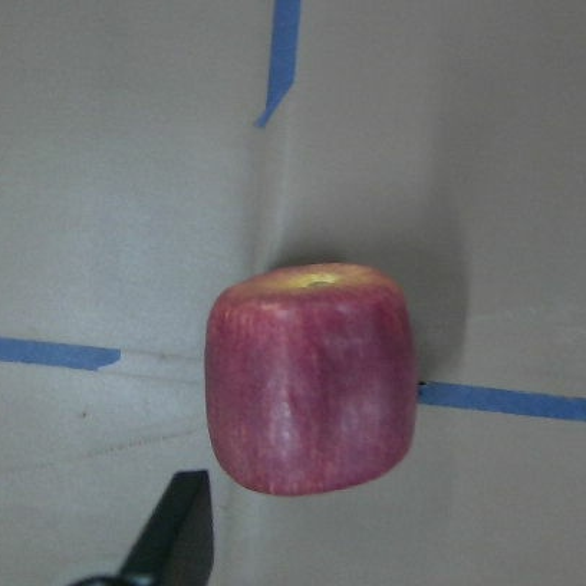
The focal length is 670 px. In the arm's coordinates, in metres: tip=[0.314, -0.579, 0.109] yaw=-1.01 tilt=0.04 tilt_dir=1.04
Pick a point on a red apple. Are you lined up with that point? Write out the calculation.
Red apple: at (310, 381)
Where the gripper would land: (401, 410)
Offset right in the image ≈ -0.028 m
Offset up in the image ≈ 0.013 m
Image right, in the arm's axes = (cos(yaw), sin(yaw)) = (cos(-1.01), sin(-1.01)) = (0.532, -0.847)
Image up, in the arm's axes = (-sin(yaw), cos(yaw)) = (0.847, 0.532)
Move = offset right × image right + offset up × image up = -0.028 × (0.532, -0.847) + 0.013 × (0.847, 0.532) = (-0.004, 0.031) m
Target = tip + move = (0.314, -0.579) + (-0.004, 0.031) = (0.310, -0.548) m
Length of the move = √((-0.004)² + 0.031²) = 0.031 m
Lined up (within 0.02 m)? 0.031 ≥ 0.02, so no
